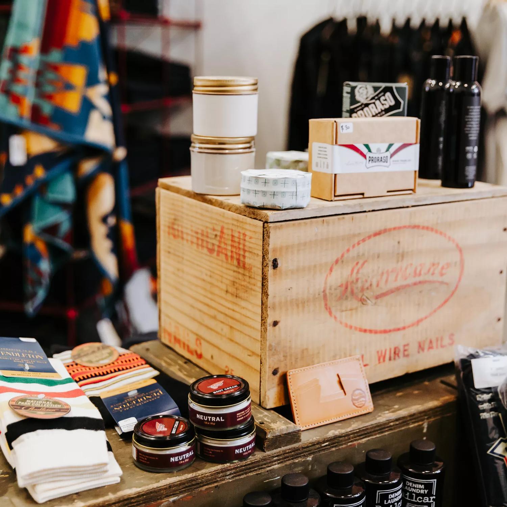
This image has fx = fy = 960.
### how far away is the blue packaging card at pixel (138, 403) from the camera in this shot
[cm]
110.6

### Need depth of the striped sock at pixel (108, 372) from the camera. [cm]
117.2

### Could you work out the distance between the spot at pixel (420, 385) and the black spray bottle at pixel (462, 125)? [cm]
33.9

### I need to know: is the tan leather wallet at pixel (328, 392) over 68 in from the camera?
No

